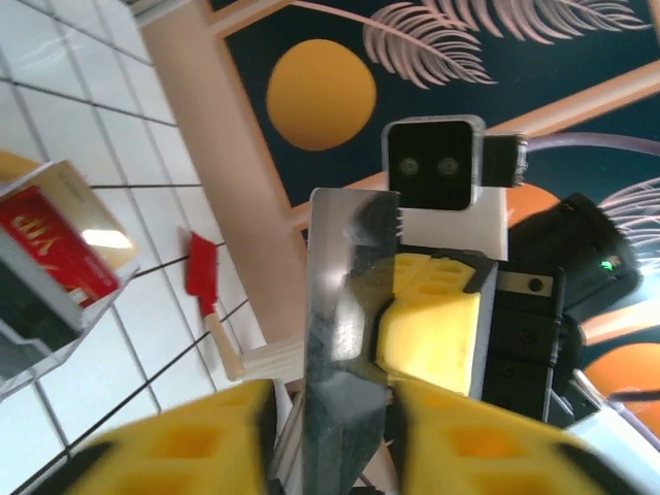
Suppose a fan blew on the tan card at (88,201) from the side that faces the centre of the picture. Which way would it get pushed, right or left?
left
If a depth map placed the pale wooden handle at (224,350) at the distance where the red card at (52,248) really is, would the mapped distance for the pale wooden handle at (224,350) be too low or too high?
too low
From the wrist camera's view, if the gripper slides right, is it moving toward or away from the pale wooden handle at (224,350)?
away from
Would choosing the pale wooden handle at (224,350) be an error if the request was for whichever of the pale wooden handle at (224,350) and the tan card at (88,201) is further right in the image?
no
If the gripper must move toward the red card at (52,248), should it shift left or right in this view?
left
